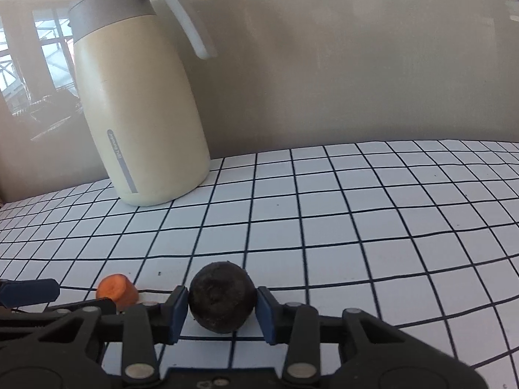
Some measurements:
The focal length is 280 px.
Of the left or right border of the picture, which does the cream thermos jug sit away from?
right
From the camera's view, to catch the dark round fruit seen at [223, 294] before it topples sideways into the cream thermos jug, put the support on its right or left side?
left
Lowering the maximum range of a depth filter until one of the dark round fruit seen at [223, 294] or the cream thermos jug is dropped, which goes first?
the cream thermos jug
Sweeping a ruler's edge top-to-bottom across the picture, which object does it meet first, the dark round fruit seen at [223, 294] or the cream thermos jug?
the cream thermos jug
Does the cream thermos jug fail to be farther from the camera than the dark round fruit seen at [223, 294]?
no
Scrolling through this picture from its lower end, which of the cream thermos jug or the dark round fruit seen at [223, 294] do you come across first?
the dark round fruit
